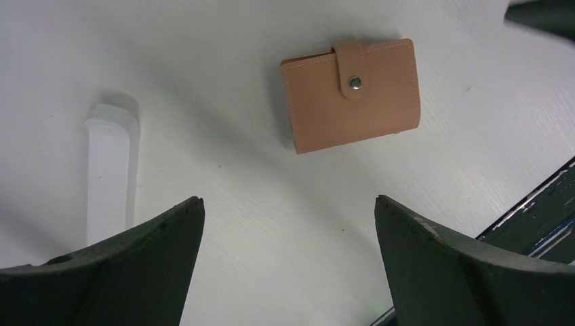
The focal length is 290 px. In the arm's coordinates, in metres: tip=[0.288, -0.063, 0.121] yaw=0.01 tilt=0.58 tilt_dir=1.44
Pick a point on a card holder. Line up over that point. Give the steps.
Card holder: at (352, 87)
Spot straight below the gripper: (277, 146)
Error right in the image ≈ 0.055 m
Error up in the image ≈ 0.050 m
Image right, in the arm's axes = (cos(yaw), sin(yaw)) = (cos(0.01), sin(0.01)) = (1.000, 0.010)
Image up, in the arm's axes = (-sin(yaw), cos(yaw)) = (-0.010, 1.000)
Move = error right * image right + error up * image up = 0.055 * (1.000, 0.010) + 0.050 * (-0.010, 1.000) = (0.054, 0.051) m
Goal = tip + move = (0.288, -0.063) + (0.054, 0.051) = (0.342, -0.012) m
Distance to move = sqrt(0.054^2 + 0.051^2) = 0.074 m
Lined up before moving (within 0.02 m)? 0.074 >= 0.02, so no
